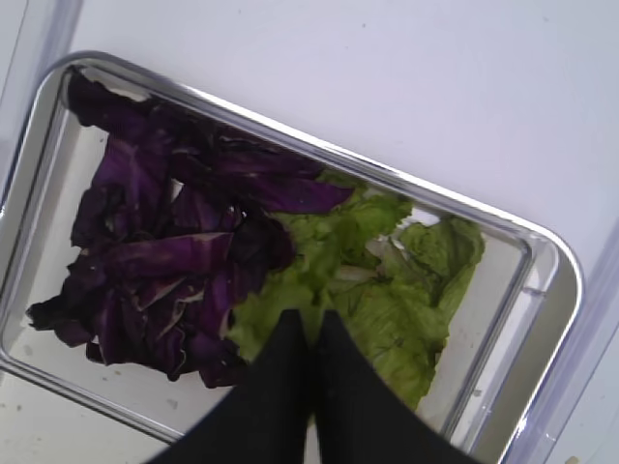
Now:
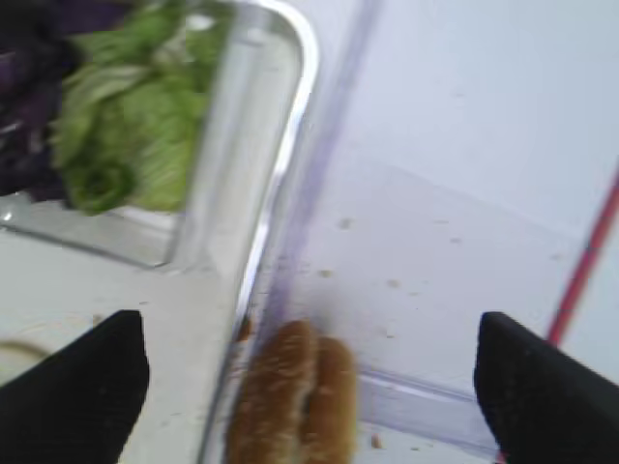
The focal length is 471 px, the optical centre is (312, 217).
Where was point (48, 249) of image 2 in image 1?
hidden
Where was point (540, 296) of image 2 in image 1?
out of view
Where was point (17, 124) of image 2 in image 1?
[200, 296]
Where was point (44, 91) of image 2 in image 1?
[246, 274]
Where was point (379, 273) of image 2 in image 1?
out of view
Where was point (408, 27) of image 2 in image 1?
out of view
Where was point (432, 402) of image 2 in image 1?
out of view
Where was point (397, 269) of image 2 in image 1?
out of view
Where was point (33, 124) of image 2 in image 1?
[222, 304]
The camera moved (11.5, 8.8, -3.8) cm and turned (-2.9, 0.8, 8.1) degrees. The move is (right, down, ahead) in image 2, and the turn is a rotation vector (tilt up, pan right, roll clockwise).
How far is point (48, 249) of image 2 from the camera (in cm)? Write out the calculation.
In image 1: hidden, so can't triangulate
Depth by eye ≈ 29.4 cm
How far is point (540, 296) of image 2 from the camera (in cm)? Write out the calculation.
In image 1: out of view, so can't triangulate
Depth by eye ≈ 28.0 cm
